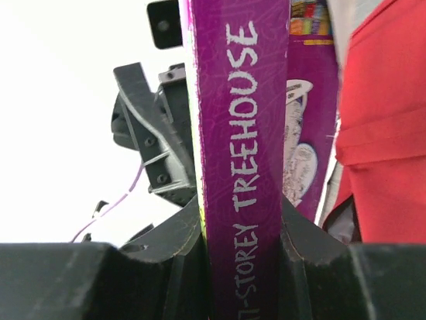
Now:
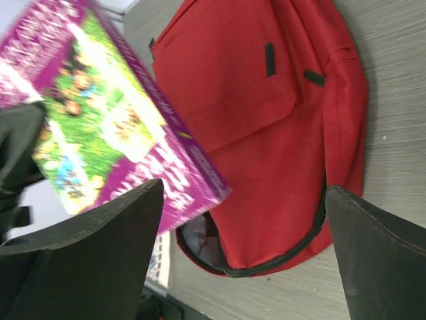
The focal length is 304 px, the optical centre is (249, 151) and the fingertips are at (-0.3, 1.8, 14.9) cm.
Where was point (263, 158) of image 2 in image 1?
out of view
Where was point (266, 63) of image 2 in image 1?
out of view
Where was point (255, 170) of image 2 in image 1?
[422, 196]
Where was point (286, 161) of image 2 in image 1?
out of view
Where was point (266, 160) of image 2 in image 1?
out of view
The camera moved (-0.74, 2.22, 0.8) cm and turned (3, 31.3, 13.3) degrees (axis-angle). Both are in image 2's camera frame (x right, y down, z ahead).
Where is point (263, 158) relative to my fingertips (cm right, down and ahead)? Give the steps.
Same point in image 1: out of view, so can't triangulate
Estimated depth ≈ 37.5 cm
Right of the camera = (x - centre x) * depth / focal length = (263 - 249) * 37.5 / 304 = 1.7 cm
Down from the camera = (y - centre y) * depth / focal length = (158 - 151) * 37.5 / 304 = 0.9 cm
From the fingertips = (right, down, depth) - fingertips = (1.7, 0.9, 37.5) - (-0.3, 1.8, 14.9) = (2.0, -0.9, 22.6) cm
Between the fingers? no
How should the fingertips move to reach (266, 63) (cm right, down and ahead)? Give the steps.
Same point in image 1: out of view, so can't triangulate
Estimated depth ≈ 35.6 cm
Right of the camera = (x - centre x) * depth / focal length = (266 - 249) * 35.6 / 304 = 2.0 cm
Down from the camera = (y - centre y) * depth / focal length = (63 - 151) * 35.6 / 304 = -10.3 cm
From the fingertips = (right, down, depth) - fingertips = (2.0, -10.3, 35.6) - (-0.3, 1.8, 14.9) = (2.3, -12.1, 20.7) cm
Between the fingers? no
